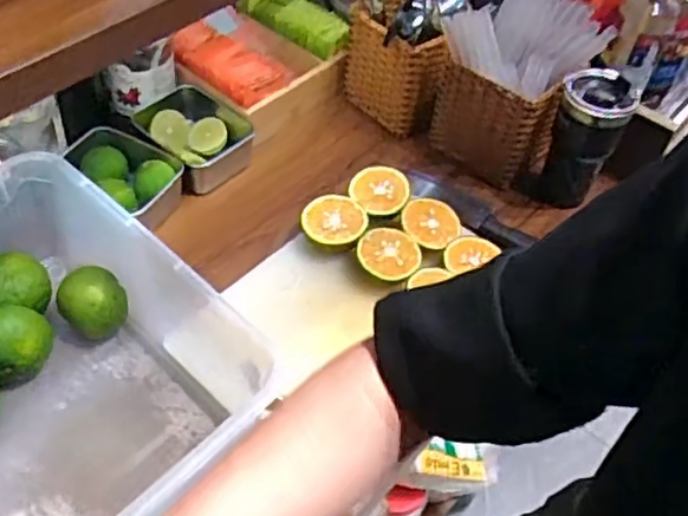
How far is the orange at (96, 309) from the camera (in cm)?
72.8
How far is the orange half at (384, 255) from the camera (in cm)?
78.4
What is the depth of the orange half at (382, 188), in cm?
85.0
